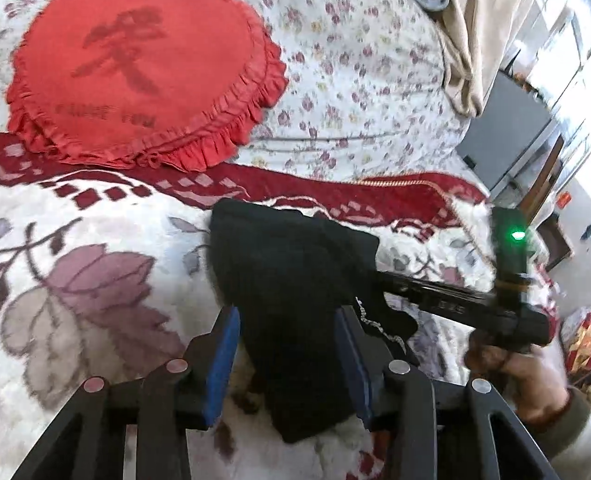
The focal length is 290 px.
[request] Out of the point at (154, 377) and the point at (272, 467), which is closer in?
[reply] point at (154, 377)
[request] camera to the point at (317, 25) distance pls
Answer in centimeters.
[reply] 46.5
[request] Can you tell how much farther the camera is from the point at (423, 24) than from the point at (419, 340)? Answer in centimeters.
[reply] 22.4
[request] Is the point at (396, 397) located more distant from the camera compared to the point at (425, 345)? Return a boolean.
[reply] False
